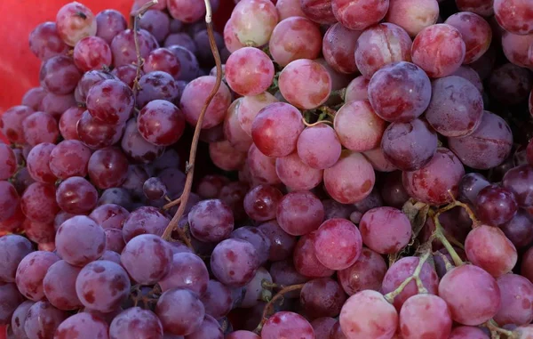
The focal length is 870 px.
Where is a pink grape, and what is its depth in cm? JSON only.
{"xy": [470, 294], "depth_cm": 29.6}
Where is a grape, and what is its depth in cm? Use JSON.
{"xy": [484, 143], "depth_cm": 32.3}
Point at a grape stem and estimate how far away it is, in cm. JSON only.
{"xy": [409, 279], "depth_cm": 30.6}
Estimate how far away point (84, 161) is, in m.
0.368
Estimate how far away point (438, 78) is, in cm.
31.7
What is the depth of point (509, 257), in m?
0.307
